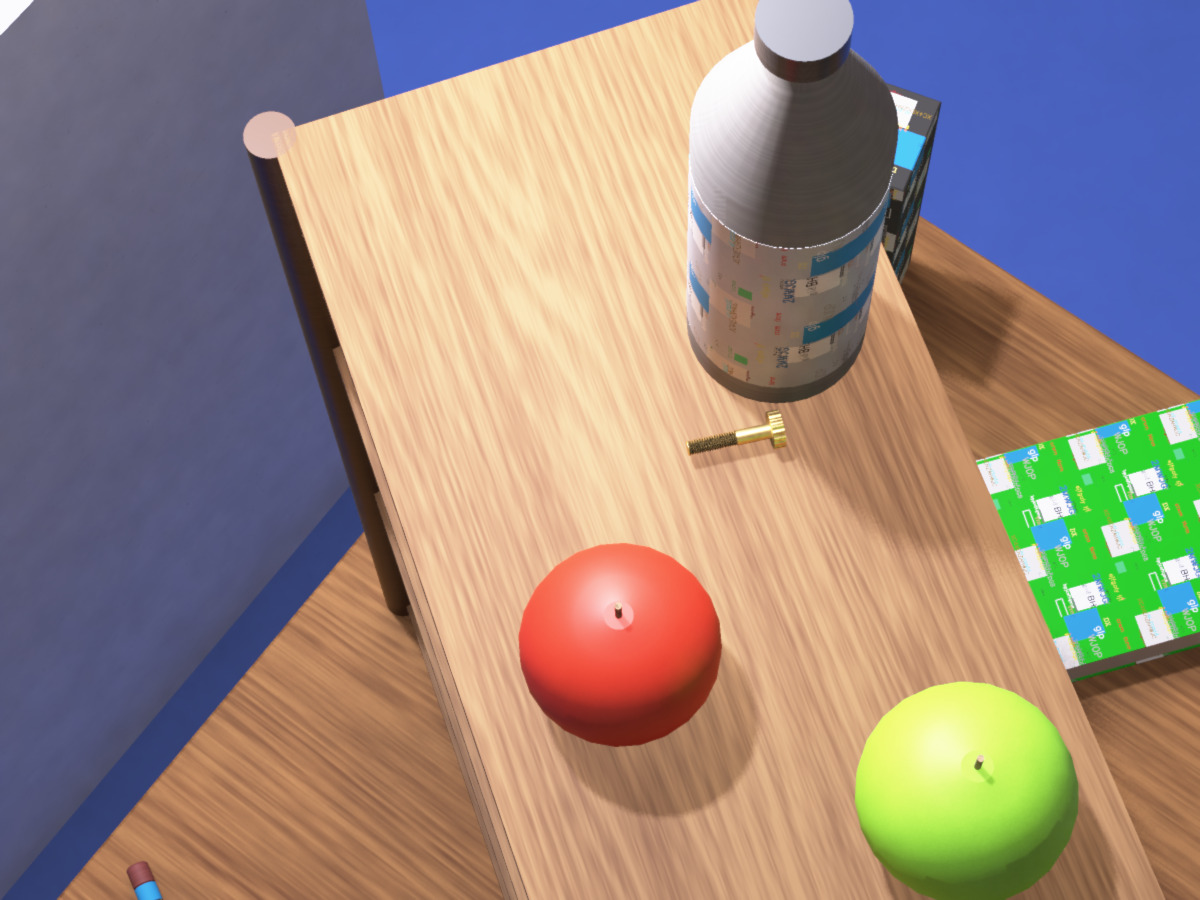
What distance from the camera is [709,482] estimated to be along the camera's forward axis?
3.205 ft

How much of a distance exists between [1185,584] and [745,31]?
602 mm

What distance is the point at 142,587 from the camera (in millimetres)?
2305

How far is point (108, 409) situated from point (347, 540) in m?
0.588

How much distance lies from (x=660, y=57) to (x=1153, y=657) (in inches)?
25.29

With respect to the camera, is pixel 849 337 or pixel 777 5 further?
pixel 849 337

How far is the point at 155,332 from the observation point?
2020 mm

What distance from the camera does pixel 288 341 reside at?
2257mm

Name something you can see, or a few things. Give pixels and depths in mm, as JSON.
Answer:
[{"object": "bolt", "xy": [743, 436], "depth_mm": 973}]

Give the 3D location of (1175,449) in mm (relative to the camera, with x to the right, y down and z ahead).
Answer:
(340, 0, 1553)

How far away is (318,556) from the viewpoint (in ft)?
8.483

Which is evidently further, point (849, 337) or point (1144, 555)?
point (1144, 555)

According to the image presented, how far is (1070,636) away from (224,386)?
91.5cm

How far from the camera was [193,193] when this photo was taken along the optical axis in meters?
1.935

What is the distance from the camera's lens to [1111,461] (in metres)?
1.551

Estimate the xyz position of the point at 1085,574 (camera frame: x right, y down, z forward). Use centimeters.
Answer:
(28.2, 7.2, 152.5)

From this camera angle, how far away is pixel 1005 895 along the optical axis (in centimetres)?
87.8

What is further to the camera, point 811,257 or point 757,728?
point 757,728
